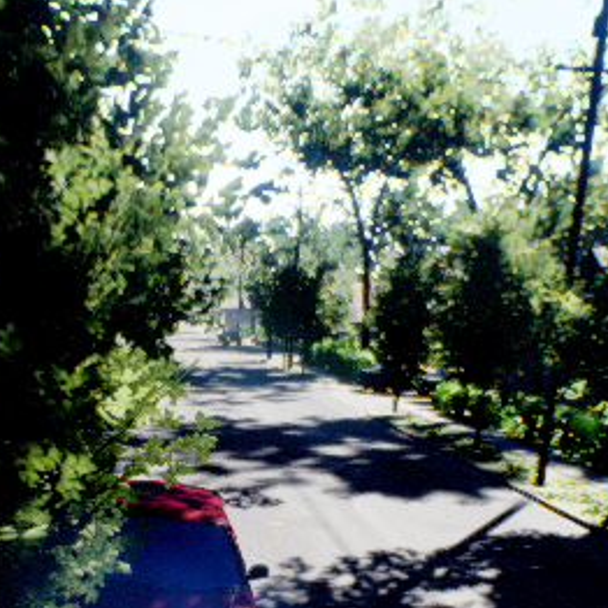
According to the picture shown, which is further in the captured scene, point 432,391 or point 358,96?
point 432,391

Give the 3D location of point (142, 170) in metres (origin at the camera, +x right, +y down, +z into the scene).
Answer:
(-1.94, -1.50, 9.22)

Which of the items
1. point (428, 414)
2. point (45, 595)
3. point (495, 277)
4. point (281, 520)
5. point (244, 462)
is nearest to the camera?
point (45, 595)

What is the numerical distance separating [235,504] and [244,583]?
24.6 feet

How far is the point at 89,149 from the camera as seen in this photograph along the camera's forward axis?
1022 cm

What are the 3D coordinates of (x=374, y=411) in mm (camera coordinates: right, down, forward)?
(2881, 4565, 30821)

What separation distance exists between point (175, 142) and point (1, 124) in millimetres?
880

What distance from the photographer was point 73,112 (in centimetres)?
431

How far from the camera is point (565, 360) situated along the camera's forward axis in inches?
612

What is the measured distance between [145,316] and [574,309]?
9004mm

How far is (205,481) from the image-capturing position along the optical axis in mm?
16381

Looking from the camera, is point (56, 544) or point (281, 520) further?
point (281, 520)

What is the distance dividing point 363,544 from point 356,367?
33322mm

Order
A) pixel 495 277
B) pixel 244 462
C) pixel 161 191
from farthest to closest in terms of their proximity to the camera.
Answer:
1. pixel 495 277
2. pixel 244 462
3. pixel 161 191

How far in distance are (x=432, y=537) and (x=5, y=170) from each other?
1133 cm

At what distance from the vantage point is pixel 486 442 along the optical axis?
24491mm

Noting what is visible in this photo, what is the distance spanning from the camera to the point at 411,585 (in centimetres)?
1052

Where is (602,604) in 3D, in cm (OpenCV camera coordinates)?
(424, 428, 1035)

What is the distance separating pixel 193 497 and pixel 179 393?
4.55 m

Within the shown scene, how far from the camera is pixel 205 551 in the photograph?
742cm

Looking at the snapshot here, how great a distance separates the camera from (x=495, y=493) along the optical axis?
17383 millimetres

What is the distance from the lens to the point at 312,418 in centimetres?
2831
